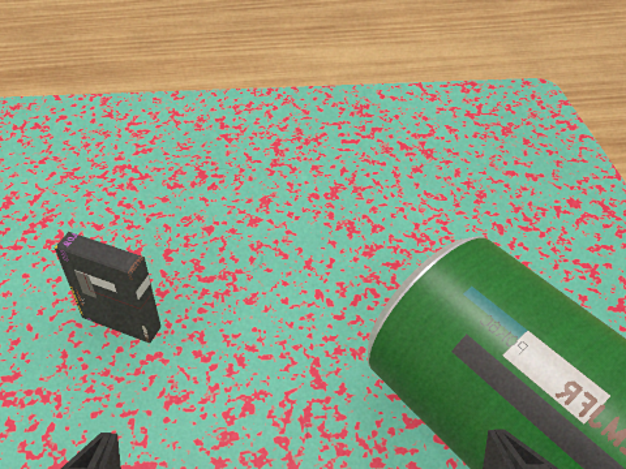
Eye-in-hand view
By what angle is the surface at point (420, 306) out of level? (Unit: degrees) roughly 38 deg
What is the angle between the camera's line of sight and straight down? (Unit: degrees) roughly 44 deg
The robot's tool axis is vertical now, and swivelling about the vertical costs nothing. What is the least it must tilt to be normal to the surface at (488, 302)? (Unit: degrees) roughly 13 deg
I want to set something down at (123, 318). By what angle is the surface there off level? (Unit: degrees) roughly 90 deg
